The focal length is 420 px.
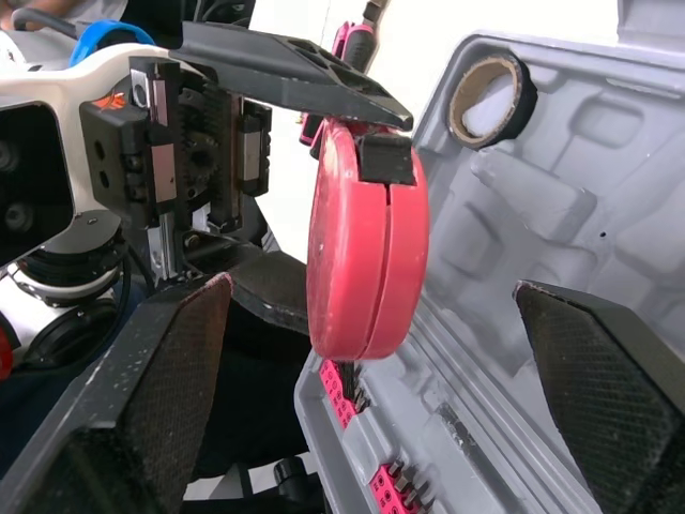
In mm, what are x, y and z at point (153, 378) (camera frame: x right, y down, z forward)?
(-28, 17, 61)

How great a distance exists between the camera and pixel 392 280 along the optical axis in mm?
76

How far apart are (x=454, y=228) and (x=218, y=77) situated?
0.127m

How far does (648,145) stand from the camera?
0.128 metres

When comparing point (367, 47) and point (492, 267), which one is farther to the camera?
point (367, 47)

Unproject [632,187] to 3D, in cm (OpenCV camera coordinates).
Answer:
(9.2, -2.3, 13.1)

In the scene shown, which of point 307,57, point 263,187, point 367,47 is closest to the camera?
point 307,57

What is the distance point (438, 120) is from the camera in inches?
7.98

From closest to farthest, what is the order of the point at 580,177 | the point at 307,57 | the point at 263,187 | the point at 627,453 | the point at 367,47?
the point at 627,453
the point at 307,57
the point at 580,177
the point at 263,187
the point at 367,47

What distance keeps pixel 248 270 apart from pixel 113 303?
21.0 cm

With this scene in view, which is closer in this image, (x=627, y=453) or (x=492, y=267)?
(x=627, y=453)

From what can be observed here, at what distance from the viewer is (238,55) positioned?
0.106 m

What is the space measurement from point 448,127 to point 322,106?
127 millimetres

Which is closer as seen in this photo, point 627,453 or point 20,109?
point 627,453

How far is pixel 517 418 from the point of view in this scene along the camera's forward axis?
150 mm

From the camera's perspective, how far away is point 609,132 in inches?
5.46

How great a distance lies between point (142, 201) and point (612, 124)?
0.511ft

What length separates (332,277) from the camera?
0.078m

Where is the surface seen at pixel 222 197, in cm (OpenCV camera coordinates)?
(-4.6, -2.4, 15.8)

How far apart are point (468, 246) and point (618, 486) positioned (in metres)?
0.132

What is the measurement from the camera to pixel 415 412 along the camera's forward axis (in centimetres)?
20.4

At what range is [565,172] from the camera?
0.151 metres

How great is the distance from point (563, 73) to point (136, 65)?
147 mm
